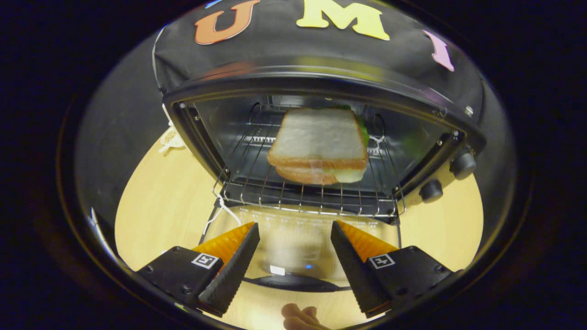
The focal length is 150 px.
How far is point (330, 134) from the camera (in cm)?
15.2
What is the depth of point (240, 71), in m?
0.07
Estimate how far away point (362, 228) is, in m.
0.18
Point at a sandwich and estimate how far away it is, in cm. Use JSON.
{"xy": [318, 144], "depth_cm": 14.3}
